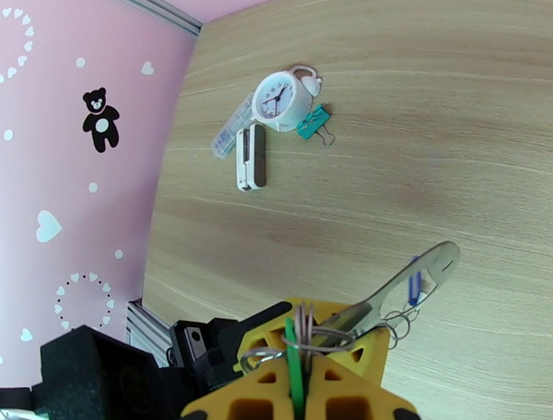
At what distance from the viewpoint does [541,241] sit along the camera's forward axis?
0.26 metres

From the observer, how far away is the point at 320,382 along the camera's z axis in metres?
0.07

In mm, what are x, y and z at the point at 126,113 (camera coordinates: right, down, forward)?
(-360, -228, 681)

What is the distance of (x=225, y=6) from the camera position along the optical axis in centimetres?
63.2

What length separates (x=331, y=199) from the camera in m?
0.43

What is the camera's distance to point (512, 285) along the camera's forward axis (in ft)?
0.90

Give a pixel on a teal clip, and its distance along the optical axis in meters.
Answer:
[313, 122], 0.445 meters

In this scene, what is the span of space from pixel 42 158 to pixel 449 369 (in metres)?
0.81

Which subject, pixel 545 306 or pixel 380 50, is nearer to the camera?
pixel 545 306

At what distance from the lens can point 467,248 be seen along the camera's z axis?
315 millimetres

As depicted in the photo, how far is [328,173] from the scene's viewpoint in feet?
1.44

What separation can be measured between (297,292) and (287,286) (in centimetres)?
1.9

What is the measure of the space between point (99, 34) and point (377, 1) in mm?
606

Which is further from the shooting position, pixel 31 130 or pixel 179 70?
pixel 179 70

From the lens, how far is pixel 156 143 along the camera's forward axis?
754 millimetres

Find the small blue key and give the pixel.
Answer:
(414, 285)

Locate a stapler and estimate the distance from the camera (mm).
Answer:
[251,155], 493 mm

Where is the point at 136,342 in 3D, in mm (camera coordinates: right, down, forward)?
(-358, 331, 706)

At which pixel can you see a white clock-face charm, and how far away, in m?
(280, 103), 0.468 m

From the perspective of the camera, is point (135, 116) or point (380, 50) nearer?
point (380, 50)

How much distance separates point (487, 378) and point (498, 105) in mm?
328
